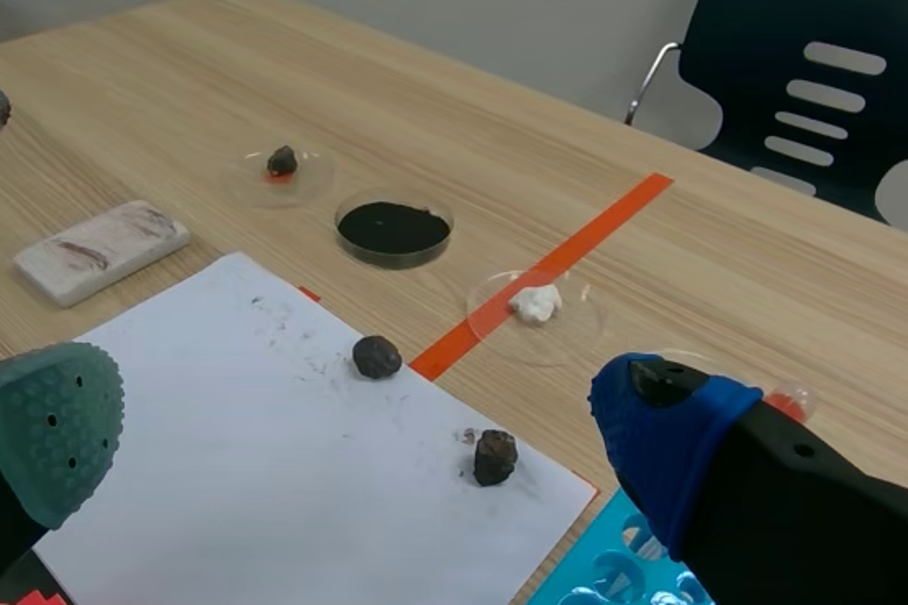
The real-world width of the small stone at (497, 448) is close to 0.8 inches.
The distance between the lens and the small stone at (497, 448) is 13.1 inches.
